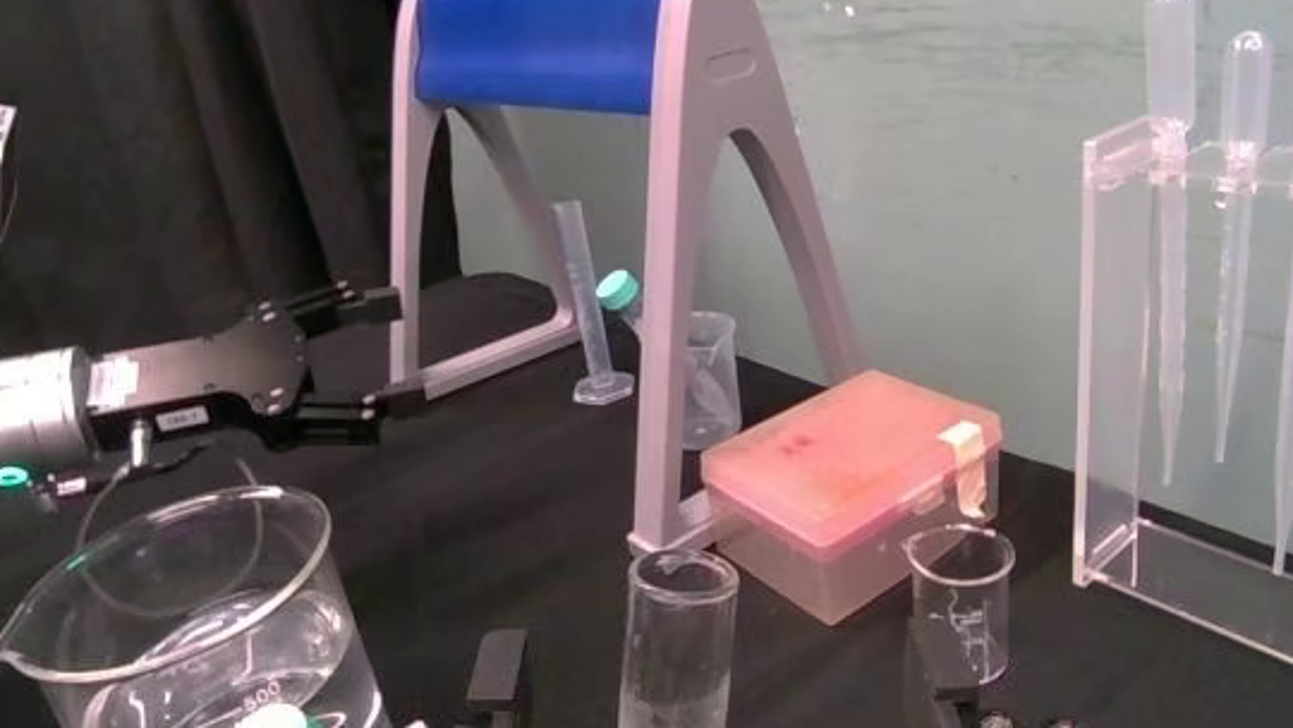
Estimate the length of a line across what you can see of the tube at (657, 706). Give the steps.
Real size ≈ 1.7 cm
Edge pixels: (618, 703), (725, 712)
Size in the image = √((725 - 618)² + (712 - 703)²) = 107 px
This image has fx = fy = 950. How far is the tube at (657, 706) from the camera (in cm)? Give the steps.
Distance = focal length × real size / size in the image = 950 × 1.7 / 107 = 15.1 cm
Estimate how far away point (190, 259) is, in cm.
114.5
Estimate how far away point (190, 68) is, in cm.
101.7
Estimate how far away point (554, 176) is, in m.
1.29
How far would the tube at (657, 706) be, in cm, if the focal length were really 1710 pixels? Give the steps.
Distance = focal length × real size / size in the image = 1710 × 1.7 / 107 = 27.2 cm
